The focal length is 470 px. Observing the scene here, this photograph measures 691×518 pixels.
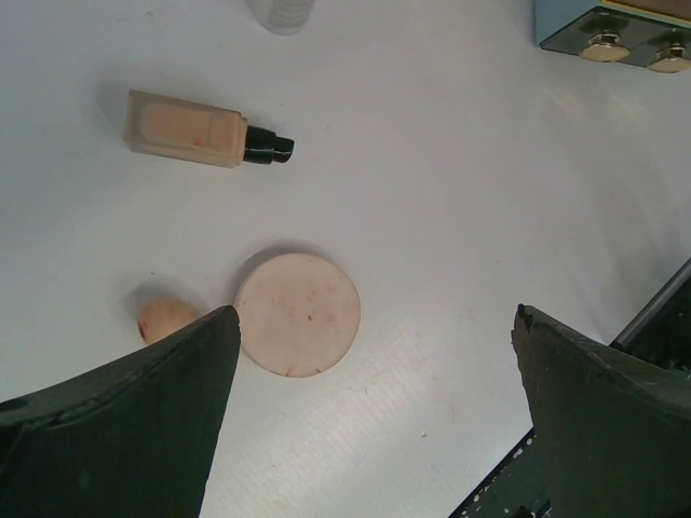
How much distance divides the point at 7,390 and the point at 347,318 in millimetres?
210

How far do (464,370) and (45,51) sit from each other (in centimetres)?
36.6

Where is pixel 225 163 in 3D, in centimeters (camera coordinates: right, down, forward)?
(-7.7, -6.2, 30.8)

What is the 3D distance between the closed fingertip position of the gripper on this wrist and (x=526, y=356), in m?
0.048

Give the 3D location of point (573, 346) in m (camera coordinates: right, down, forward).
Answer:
(0.052, 0.020, 0.100)

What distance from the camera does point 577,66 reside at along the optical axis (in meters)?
0.412

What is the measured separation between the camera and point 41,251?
0.295 m

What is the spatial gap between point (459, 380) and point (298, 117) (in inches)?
9.52

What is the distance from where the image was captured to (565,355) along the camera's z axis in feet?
0.338

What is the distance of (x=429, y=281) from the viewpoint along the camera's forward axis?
0.368 m

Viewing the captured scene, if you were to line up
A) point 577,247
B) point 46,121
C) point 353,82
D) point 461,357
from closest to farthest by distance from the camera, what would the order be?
point 46,121 → point 353,82 → point 461,357 → point 577,247

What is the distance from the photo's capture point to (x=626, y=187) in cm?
42.8

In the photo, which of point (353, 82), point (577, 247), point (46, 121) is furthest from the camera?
point (577, 247)

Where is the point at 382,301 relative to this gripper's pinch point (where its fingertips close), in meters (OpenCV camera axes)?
(0.019, 0.015, 0.207)

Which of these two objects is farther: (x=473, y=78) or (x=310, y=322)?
(x=473, y=78)

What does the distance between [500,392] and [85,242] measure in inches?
12.99

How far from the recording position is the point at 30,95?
0.966 feet

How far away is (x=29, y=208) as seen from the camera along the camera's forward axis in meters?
0.293

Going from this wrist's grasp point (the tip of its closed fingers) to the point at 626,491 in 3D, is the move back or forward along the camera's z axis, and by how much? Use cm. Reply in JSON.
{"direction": "back", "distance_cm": 7.2}

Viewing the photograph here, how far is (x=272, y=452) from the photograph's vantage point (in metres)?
0.332

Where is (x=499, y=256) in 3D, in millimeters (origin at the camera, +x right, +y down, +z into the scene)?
(131, -2, 386)

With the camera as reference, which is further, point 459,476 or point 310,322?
point 459,476

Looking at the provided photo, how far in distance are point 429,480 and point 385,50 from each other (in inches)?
13.49

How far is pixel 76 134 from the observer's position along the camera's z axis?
0.301 meters

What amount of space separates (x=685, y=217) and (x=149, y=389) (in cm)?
53.2

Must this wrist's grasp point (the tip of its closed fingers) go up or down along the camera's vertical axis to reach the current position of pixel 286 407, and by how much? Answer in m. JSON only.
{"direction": "down", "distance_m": 0.088}

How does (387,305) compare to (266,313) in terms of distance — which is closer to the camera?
(266,313)
